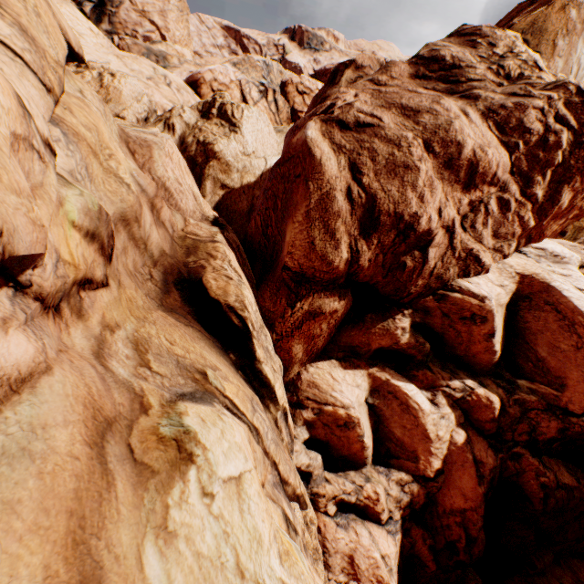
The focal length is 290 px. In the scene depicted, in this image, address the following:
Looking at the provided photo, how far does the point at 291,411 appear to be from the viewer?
11.5m

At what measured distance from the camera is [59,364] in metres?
3.87

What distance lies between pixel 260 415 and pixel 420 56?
18.6 m

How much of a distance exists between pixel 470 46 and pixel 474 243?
1119 centimetres

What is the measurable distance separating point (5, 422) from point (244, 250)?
13.0 meters

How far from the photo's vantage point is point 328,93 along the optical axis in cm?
1625

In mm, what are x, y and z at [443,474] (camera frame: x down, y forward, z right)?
(6502, 10430, 5427)

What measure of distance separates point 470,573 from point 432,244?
1346cm

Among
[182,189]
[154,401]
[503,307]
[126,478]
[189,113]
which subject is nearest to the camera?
[126,478]

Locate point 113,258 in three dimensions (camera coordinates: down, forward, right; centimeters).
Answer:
(-82, 718, -439)

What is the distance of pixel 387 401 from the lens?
11430 millimetres

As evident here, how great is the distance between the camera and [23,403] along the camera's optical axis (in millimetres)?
3141

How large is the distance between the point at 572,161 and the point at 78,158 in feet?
58.9

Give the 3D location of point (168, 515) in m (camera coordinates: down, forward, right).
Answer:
(3.10, 4.06, -1.72)

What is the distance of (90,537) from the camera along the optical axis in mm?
3014

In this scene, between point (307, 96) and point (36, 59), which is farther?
point (307, 96)

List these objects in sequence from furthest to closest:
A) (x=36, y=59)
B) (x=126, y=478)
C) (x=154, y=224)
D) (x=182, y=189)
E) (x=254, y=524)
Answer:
(x=182, y=189) → (x=154, y=224) → (x=36, y=59) → (x=254, y=524) → (x=126, y=478)

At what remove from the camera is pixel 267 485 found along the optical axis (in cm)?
688

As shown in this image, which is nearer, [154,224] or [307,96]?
[154,224]

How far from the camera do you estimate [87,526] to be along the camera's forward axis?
3049 millimetres

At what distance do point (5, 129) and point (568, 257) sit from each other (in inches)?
712

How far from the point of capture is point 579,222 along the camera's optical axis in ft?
65.1

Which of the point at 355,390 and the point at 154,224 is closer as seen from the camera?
the point at 154,224
